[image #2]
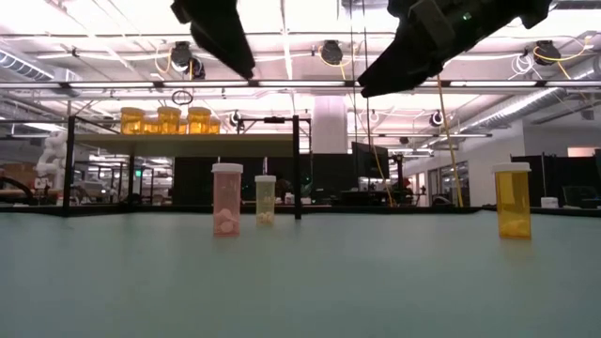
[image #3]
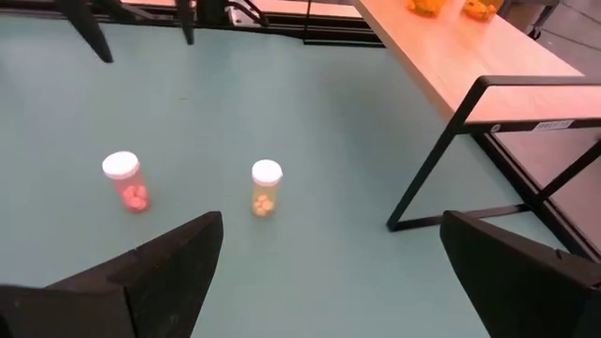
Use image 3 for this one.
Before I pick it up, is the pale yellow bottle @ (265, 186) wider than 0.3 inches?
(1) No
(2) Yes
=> 2
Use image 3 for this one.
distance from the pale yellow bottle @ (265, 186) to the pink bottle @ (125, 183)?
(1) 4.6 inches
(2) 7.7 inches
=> 1
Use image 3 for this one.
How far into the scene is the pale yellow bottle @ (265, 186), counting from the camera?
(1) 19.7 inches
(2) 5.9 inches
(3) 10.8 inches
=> 3
